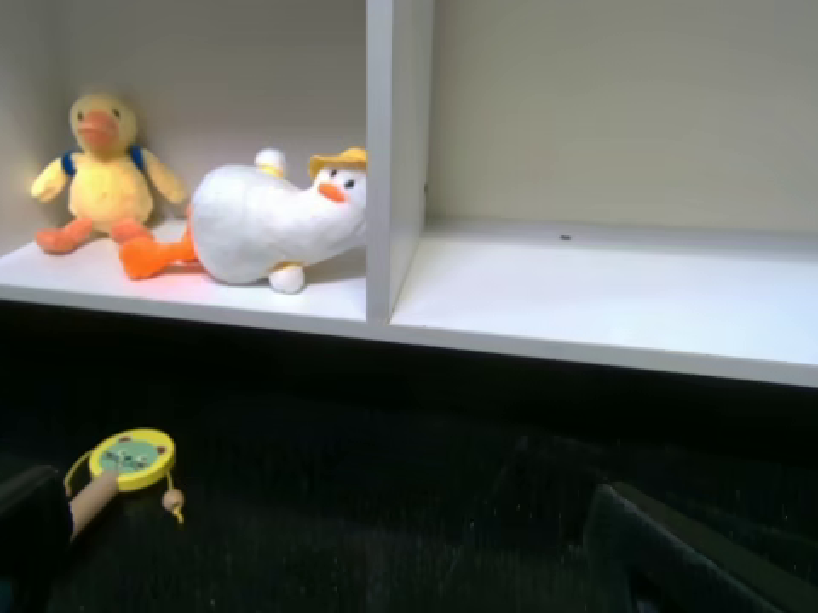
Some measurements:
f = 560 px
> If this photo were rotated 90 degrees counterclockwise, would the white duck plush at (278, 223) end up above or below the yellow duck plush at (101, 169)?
above
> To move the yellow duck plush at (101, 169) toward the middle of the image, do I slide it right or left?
right
